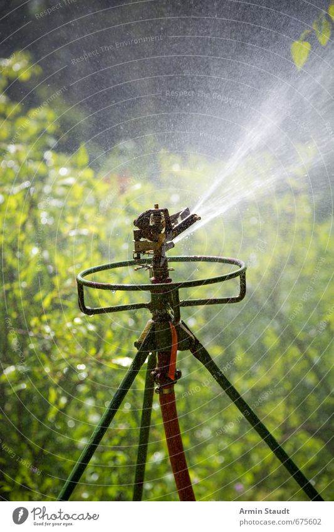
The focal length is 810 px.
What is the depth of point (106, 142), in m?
1.656
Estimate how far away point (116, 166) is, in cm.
166.1
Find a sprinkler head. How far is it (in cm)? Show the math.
Pixel: (160, 230)
Edges: (135, 244), (196, 214)
Size in the image = √((196 − 135)² + (244 − 214)²) = 68 px
Real size ≈ 9.9 cm
Distance from the camera = focal length × real size ÷ size in the image = 810 × 9.9 ÷ 68 = 117.9 cm
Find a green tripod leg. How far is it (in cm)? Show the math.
Pixel: (252, 417)
Edges: (184, 324), (318, 500)
Size in the image = √((318 − 184)² + (500 − 324)²) = 221 px
Real size ≈ 34.4 cm
Distance from the camera = focal length × real size ÷ size in the image = 810 × 34.4 ÷ 221 = 126.1 cm
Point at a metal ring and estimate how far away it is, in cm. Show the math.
Pixel: (161, 285)
Edges: (76, 279), (245, 269)
Size in the image = √((245 − 76)² + (279 − 269)²) = 169 px
Real size ≈ 24.2 cm
Distance from the camera = focal length × real size ÷ size in the image = 810 × 24.2 ÷ 169 = 116.0 cm
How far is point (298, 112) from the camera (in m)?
1.542
